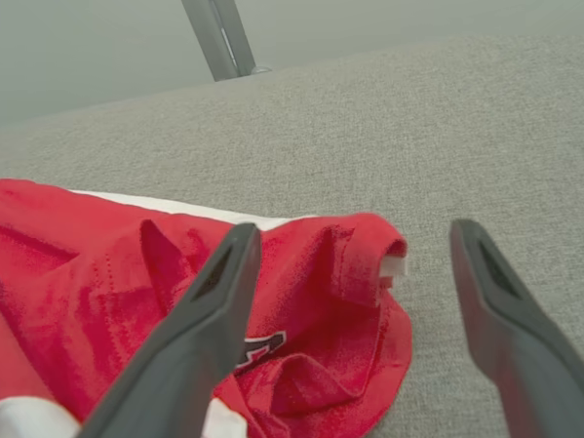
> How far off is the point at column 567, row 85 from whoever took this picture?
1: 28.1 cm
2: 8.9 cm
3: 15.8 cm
1
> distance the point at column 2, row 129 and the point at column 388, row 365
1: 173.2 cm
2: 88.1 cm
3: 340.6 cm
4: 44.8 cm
4
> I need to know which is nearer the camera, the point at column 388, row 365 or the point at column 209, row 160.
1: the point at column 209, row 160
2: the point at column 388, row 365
2
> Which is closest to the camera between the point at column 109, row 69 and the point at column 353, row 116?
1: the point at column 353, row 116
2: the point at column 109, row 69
1
